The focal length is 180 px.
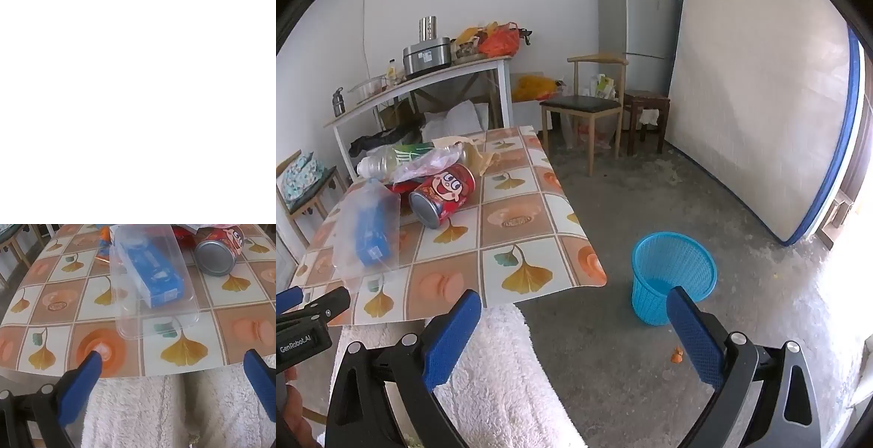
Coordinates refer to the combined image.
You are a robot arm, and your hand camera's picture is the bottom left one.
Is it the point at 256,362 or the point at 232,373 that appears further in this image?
the point at 232,373

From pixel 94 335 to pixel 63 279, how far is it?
15.9 centimetres

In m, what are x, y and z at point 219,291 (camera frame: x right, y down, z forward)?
(0.120, -0.065, 0.236)

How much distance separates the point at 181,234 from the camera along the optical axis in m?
0.25

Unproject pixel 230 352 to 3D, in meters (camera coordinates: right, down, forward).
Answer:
(0.107, 0.023, 0.188)

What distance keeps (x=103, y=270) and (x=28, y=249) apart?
74.12 inches

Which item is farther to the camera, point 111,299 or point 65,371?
point 111,299

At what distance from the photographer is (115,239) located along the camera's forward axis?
27.2cm

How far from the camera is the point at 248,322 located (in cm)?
20.0

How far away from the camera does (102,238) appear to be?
0.35 meters

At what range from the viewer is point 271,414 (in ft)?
0.20

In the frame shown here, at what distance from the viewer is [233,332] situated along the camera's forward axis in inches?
7.84

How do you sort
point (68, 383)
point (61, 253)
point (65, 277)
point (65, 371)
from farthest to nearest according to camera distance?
point (61, 253)
point (65, 277)
point (65, 371)
point (68, 383)

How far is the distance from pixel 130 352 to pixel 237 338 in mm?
132

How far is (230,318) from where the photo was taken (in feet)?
0.69

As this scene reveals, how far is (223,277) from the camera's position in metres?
0.25

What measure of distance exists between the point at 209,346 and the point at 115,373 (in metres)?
0.12
